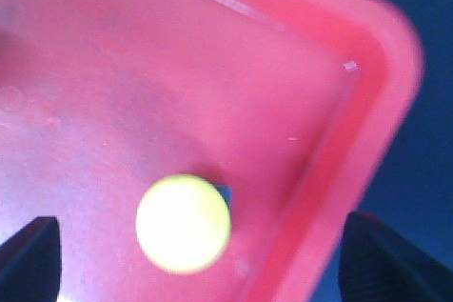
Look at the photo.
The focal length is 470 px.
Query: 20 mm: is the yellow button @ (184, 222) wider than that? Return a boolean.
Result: true
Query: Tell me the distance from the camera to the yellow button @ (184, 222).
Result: Its depth is about 196 mm.
